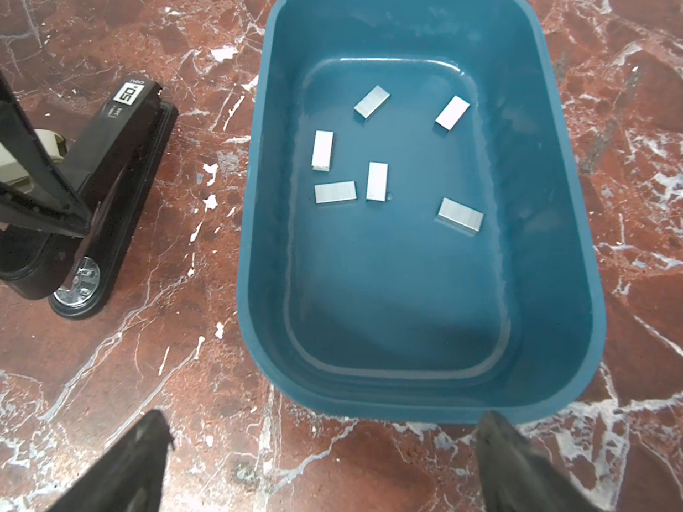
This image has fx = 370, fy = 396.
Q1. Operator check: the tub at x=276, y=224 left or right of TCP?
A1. From what I can see, left.

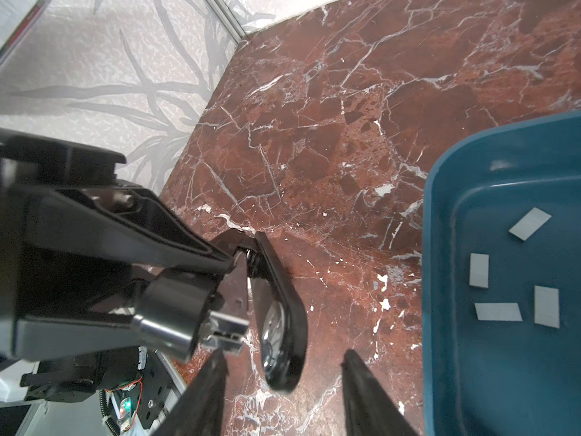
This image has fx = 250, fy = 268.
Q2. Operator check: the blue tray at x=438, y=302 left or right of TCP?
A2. From what I can see, right.

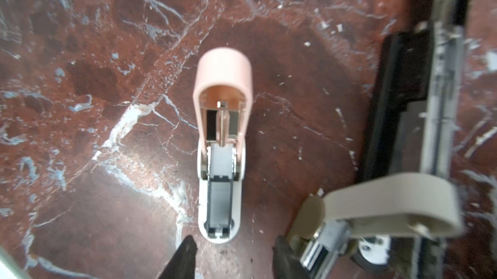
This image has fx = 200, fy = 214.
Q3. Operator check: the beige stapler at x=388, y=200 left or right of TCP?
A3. From what I can see, right.

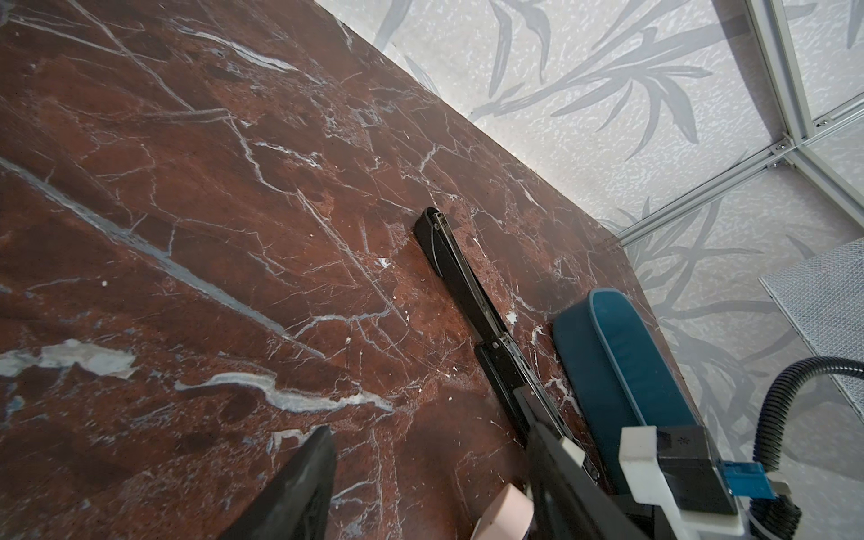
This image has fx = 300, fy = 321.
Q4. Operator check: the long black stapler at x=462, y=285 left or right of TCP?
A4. From what I can see, right.

